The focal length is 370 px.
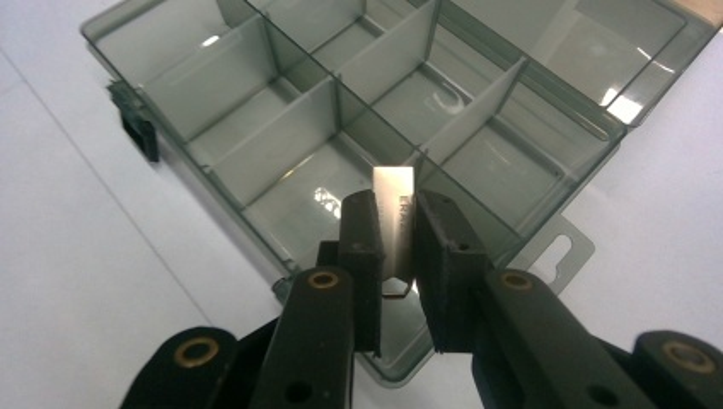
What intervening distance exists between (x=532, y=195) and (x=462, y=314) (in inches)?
4.81

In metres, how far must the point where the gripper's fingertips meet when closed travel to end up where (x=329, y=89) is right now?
0.071

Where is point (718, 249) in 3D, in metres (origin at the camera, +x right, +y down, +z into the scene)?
(0.160, 0.021, 0.165)

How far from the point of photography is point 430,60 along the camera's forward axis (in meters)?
0.201

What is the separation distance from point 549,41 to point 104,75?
0.817ft

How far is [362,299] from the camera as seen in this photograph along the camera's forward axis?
0.072m

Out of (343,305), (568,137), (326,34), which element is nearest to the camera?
(343,305)

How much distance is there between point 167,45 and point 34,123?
0.079 meters

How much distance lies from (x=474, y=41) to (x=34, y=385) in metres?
0.236

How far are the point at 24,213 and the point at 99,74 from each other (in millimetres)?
83

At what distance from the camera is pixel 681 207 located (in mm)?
172

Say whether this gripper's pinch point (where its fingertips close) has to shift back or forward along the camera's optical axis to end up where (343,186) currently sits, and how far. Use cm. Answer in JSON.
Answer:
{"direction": "forward", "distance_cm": 6.4}

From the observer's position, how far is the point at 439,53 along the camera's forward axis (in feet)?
0.666

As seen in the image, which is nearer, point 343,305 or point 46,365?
point 343,305

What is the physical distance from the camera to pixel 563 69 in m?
0.202

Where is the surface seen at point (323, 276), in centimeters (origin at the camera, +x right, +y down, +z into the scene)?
(-0.7, 1.4, 6.9)

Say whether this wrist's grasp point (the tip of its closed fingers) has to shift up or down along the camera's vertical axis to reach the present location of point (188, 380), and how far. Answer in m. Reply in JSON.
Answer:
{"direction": "down", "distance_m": 0.018}

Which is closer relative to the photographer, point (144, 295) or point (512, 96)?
point (144, 295)

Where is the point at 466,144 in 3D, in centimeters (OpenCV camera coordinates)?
(5.2, -3.0, 18.3)

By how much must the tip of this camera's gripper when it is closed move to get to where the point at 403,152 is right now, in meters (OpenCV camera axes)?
(0.008, -0.027, 0.036)

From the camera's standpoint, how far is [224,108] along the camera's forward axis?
0.609 ft

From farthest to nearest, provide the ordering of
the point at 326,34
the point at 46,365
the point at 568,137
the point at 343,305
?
the point at 326,34 → the point at 568,137 → the point at 46,365 → the point at 343,305

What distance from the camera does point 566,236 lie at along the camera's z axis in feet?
0.430

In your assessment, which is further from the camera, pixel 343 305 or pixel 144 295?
pixel 144 295

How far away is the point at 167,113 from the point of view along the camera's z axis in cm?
16.4

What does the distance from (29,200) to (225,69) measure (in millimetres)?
114

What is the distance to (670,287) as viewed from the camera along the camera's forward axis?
0.159m
